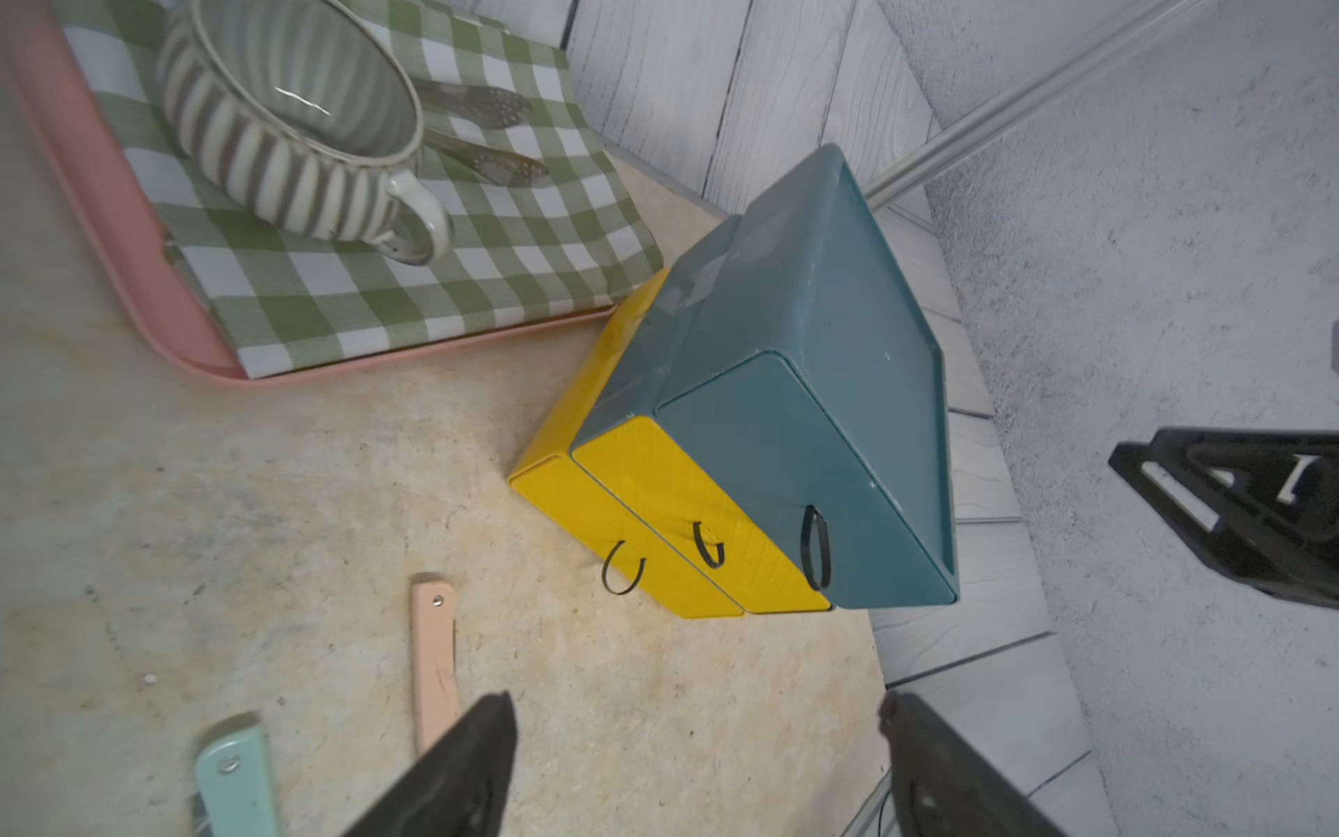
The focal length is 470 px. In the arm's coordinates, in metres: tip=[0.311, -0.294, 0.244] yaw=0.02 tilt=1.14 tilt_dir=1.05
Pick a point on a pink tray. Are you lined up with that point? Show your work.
Pink tray: pixel (150, 298)
Where the gripper would land, going straight down: (341, 685)
Offset right in the picture ≈ -0.115 m
Offset up in the picture ≈ 0.148 m
Picture right, in the arm's axes = (cos(yaw), sin(yaw)) = (cos(0.02), sin(0.02)) = (1.000, 0.020)
Picture up, in the arm's axes = (-sin(yaw), cos(yaw)) = (-0.020, 1.000)
Move = offset right × picture right + offset up × picture up = -0.115 × (1.000, 0.020) + 0.148 × (-0.020, 1.000) = (-0.118, 0.146) m
Target = tip + move = (0.311, -0.294) + (-0.118, 0.146) = (0.193, -0.148) m
Distance to move = √((-0.118)² + 0.146²) = 0.188 m
Lined up (within 0.02 m)? 0.188 ≥ 0.02, so no
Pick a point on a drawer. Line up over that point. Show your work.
Drawer: pixel (630, 457)
Where the gripper would land, going straight down: (341, 685)
Offset right in the picture ≈ 0.075 m
Offset up in the picture ≈ 0.103 m
Picture right, in the arm's axes = (cos(yaw), sin(yaw)) = (cos(0.02), sin(0.02)) = (1.000, 0.020)
Picture up, in the arm's axes = (-sin(yaw), cos(yaw)) = (-0.020, 1.000)
Move = offset right × picture right + offset up × picture up = 0.075 × (1.000, 0.020) + 0.103 × (-0.020, 1.000) = (0.073, 0.104) m
Target = tip + move = (0.311, -0.294) + (0.073, 0.104) = (0.384, -0.190) m
Distance to move = √(0.073² + 0.104²) = 0.127 m
Lined up before the move (within 0.02 m)? 0.127 ≥ 0.02, so no
